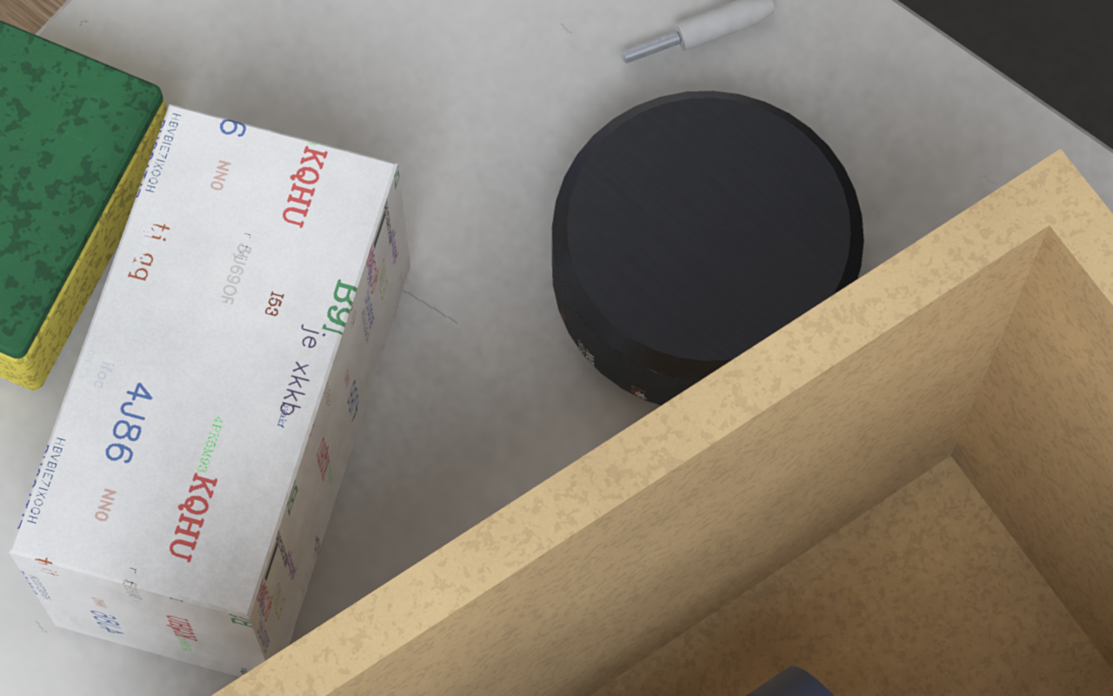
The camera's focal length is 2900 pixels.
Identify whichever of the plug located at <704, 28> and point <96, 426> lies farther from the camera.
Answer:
Out of the plug located at <704, 28> and point <96, 426>, the one further from the camera is the plug located at <704, 28>.
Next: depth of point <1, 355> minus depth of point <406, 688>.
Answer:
From the viewpoint, point <1, 355> is farther than point <406, 688> by approximately 14.1 centimeters.
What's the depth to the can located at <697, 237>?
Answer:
The can located at <697, 237> lies at roughly 78.5 centimeters from the camera.
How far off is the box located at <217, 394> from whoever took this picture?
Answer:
The distance from the camera to the box located at <217, 394> is 72.8 centimeters.
